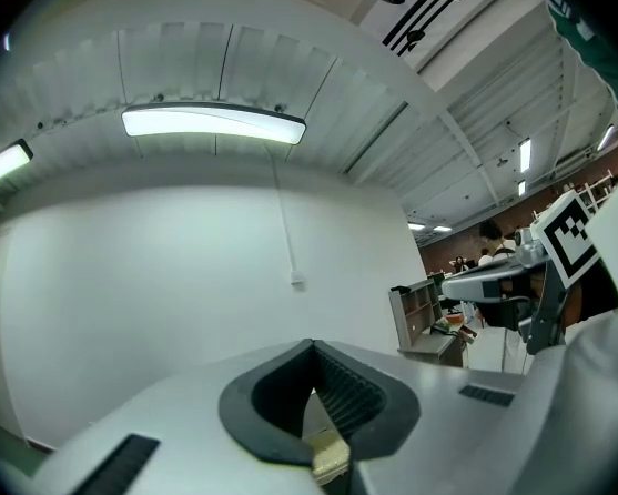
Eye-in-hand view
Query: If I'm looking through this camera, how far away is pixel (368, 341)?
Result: 133.2 cm, roughly.
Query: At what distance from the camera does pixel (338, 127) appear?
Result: It's about 139.1 cm away.
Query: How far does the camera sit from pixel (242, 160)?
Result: Approximately 145.4 cm.
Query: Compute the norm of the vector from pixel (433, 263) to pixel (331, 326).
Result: 659.9 cm or so.
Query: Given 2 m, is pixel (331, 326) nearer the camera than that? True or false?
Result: true
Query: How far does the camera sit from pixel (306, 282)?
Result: I'd estimate 129.1 cm.
